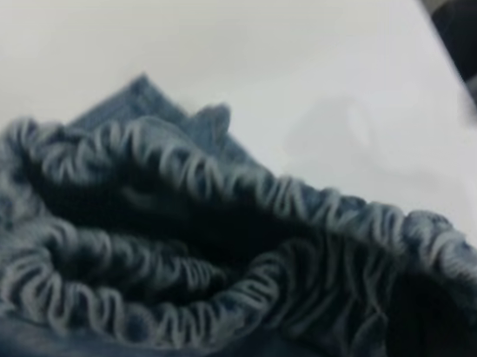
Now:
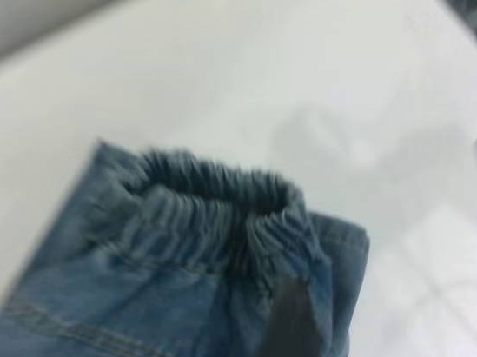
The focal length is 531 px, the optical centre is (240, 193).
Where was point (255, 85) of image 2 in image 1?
[332, 65]
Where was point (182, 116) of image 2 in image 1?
[258, 62]
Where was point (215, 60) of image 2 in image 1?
[302, 28]
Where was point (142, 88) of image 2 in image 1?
[231, 22]
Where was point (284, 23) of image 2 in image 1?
[373, 24]
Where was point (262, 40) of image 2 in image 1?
[350, 30]
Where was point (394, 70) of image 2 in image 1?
[456, 108]
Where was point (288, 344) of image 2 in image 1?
on the gripper
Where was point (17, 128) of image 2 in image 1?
[108, 5]
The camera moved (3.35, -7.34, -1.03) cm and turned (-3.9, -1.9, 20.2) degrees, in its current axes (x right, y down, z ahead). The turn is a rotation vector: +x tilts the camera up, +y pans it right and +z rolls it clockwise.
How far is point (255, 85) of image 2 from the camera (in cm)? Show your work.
Same point in image 1: (332, 65)
Lens distortion: small
Without the rotation = (332, 65) rotated by (3.9, 1.9, -20.2) degrees = (294, -2)
Disparity in y = -2 − 85 = -87 px
Pixels from centre = -2 − 193 = -195 px
Depth = (focal length × move down − pixels from centre × move ahead) ÷ disparity = (531 × (-7.34) − (-195) × (-1.03)) ÷ (-87) = (-3897.54 − 200.85) ÷ (-87) = -4098.39 ÷ (-87) = 47.1 cm
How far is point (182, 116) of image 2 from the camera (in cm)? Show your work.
Same point in image 1: (258, 62)
Lens distortion: small
Without the rotation = (258, 62) rotated by (3.9, 1.9, -20.2) degrees = (222, 22)
Disparity in y = 22 − 116 = -94 px
Pixels from centre = 22 − 193 = -171 px
Depth = (focal length × move down − pixels from centre × move ahead) ÷ disparity = (531 × (-7.34) − (-171) × (-1.03)) ÷ (-94) = (-3897.54 − 176.13) ÷ (-94) = -4073.67 ÷ (-94) = 43.3 cm
